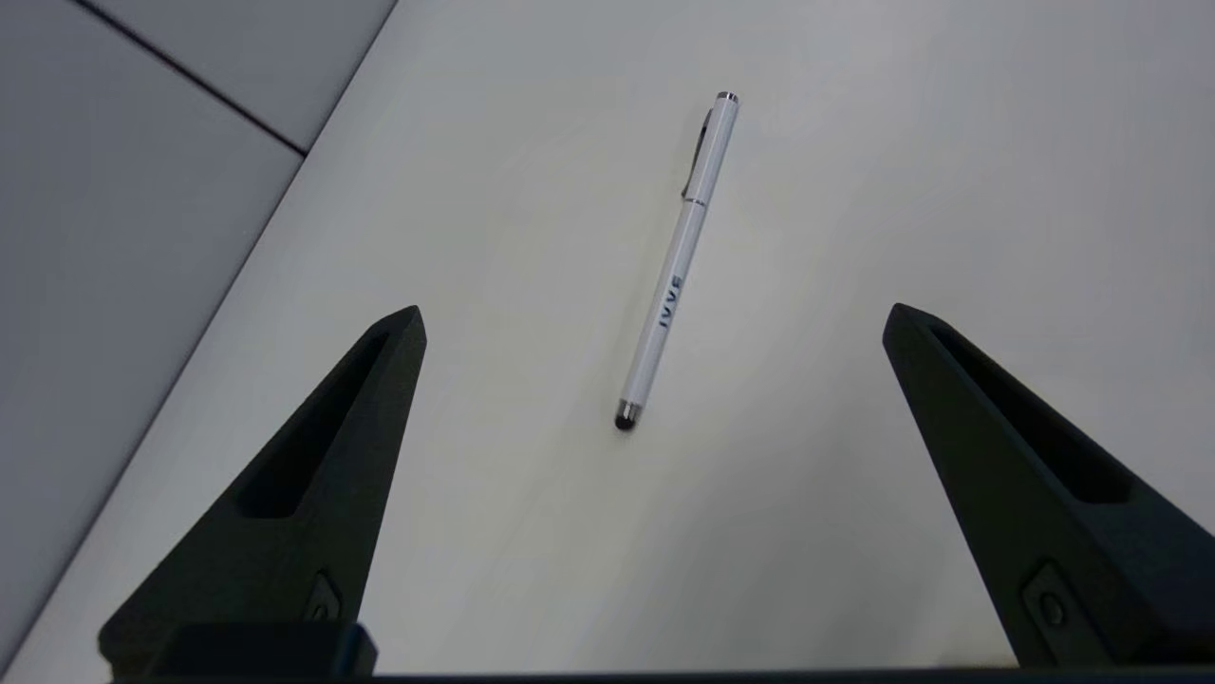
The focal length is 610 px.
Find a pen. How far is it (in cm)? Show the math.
Pixel: (719, 122)
Opposite edges: (625, 431), (727, 92)
Size in pixels = sqrt((727 - 625)^2 + (431 - 92)^2) = 354 px
Physical size ≈ 14.2 cm
Distance = focal length * physical size / size in pixels = 610 * 14.2 / 354 = 24.5 cm
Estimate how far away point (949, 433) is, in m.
0.098
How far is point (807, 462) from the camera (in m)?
0.228
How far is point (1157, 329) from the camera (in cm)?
21.5
